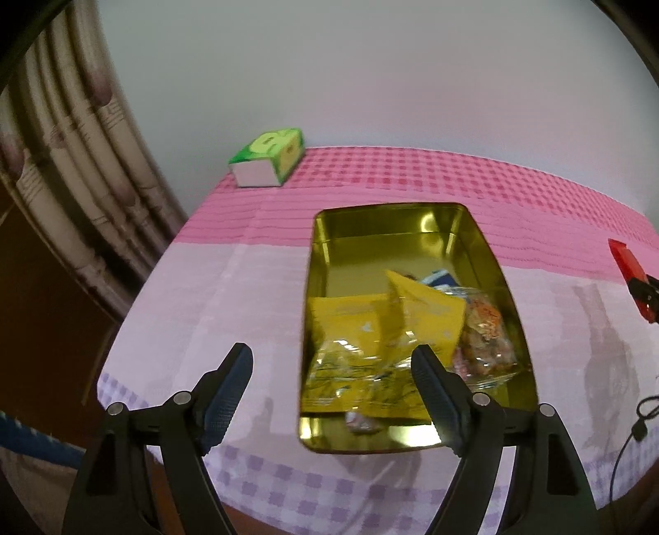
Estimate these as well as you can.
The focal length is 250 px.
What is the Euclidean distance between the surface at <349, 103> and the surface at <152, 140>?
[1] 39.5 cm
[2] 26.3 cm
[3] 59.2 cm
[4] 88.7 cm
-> 3
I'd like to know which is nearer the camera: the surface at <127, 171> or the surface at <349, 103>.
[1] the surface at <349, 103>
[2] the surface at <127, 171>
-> 1
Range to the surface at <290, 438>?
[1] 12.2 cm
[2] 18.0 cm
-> 2
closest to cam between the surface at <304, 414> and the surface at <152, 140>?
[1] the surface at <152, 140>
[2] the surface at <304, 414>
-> 2
